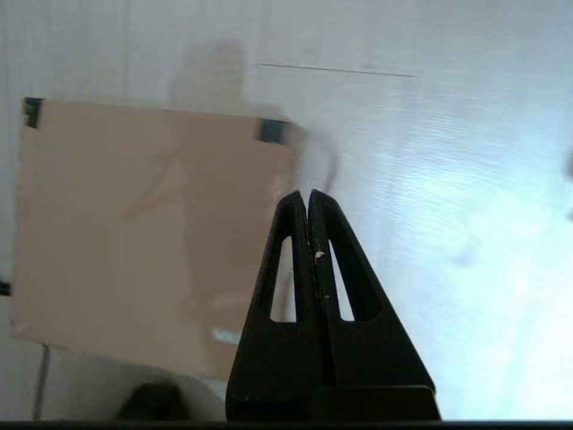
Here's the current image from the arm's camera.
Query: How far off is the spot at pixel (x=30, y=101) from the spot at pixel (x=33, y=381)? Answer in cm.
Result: 53.8 centimeters
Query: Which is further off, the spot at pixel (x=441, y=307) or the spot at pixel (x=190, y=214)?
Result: The spot at pixel (x=441, y=307)
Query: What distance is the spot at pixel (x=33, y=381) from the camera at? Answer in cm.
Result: 69.7 centimeters
